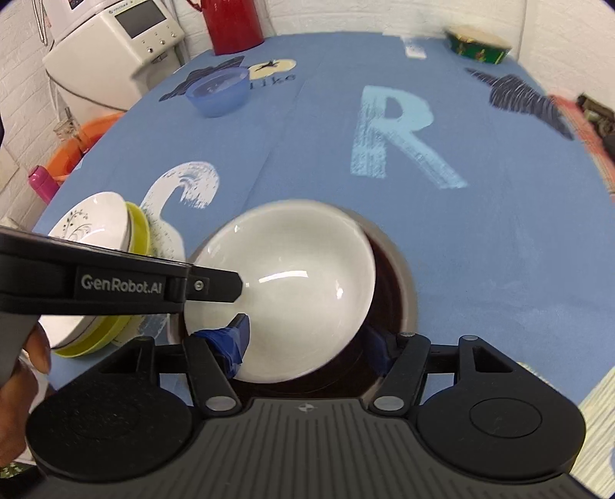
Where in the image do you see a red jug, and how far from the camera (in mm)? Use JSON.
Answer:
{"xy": [234, 23], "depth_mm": 515}

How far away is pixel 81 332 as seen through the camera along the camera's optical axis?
16.7 centimetres

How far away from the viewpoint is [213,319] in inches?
5.37

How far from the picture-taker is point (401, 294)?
0.438 ft

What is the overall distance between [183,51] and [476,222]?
3.073 ft

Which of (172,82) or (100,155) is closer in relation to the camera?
(100,155)

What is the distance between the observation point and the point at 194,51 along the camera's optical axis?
0.684 meters

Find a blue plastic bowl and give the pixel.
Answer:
(218, 90)

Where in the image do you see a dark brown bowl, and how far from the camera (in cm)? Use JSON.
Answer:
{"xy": [396, 276], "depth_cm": 13.9}

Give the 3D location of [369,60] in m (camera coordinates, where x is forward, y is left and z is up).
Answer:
(0.427, -0.111, 0.343)

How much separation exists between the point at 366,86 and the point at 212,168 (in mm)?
250

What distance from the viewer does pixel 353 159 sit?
27.5 cm

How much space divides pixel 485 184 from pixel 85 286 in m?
0.301

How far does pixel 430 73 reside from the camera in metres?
0.382

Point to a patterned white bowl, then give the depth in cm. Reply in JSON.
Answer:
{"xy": [92, 227], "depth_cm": 25.5}

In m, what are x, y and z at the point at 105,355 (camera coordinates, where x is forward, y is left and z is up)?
(0.193, 0.177, -0.092)

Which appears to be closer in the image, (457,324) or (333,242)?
(333,242)

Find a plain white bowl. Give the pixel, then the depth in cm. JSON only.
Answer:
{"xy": [291, 284], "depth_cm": 15.5}

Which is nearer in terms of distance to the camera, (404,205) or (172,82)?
(404,205)

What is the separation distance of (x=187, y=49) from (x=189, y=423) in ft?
3.231

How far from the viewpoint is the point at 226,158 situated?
1.004 feet

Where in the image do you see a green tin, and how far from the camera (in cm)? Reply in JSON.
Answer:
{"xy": [479, 46], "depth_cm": 38.6}

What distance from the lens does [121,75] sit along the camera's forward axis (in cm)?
54.2
